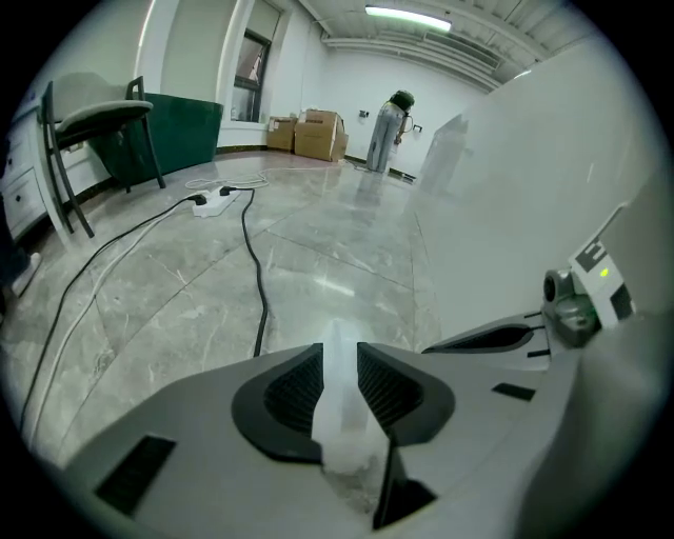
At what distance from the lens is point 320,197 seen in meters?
0.654

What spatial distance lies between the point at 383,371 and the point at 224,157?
2.111 m

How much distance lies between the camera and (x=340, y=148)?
2.081m

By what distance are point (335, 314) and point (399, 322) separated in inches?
4.49

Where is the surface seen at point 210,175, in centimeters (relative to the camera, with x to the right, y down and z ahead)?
(-75.5, -54.8, 70.8)

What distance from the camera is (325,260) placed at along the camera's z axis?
1.116ft

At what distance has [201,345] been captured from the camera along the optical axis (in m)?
0.158

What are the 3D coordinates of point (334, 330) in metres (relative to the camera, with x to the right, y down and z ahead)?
(-0.006, 0.092, 0.226)

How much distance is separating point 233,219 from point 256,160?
1.264 m

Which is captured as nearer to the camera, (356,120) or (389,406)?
(389,406)

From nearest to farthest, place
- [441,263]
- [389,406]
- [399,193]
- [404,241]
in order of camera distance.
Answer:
1. [389,406]
2. [441,263]
3. [404,241]
4. [399,193]

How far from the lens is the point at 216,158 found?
3.953ft

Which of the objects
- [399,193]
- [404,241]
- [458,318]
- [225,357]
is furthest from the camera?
[399,193]

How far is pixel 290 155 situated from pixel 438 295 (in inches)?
92.87

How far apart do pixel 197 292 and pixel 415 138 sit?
3.802 m

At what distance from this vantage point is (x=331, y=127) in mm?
1637

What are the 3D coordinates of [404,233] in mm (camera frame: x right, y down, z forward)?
(248, -129, 557)

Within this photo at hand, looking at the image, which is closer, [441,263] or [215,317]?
[215,317]

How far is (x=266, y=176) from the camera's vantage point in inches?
31.17

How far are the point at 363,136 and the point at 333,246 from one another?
11.586 ft

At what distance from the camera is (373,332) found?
236 millimetres

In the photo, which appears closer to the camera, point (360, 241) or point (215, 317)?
point (215, 317)

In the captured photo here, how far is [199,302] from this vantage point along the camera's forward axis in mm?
200
